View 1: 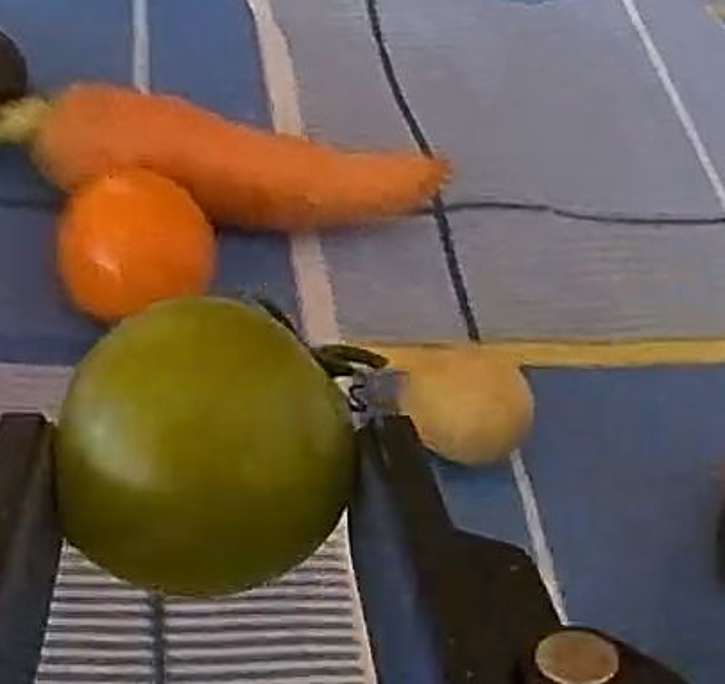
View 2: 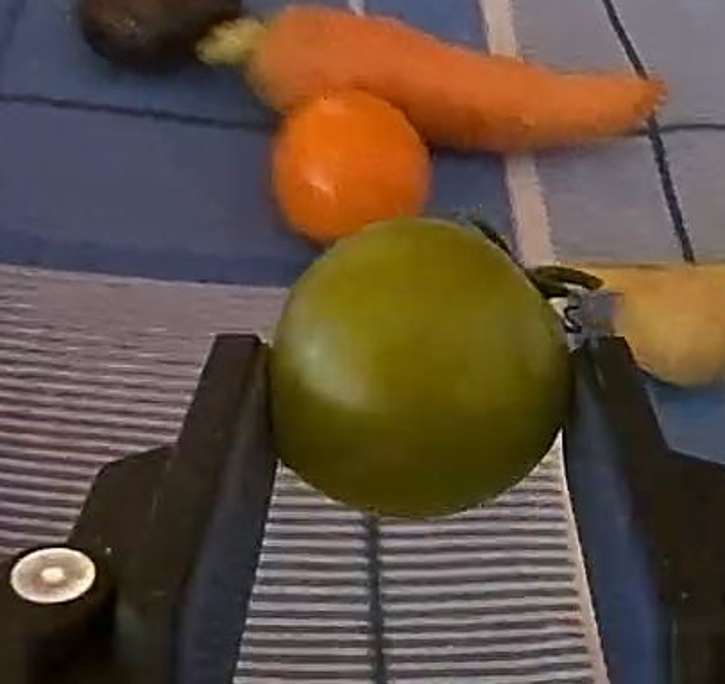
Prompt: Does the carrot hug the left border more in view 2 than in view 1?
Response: no

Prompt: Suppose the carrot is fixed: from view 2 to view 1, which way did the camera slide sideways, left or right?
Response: right

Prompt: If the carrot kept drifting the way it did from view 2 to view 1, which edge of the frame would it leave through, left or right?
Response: left

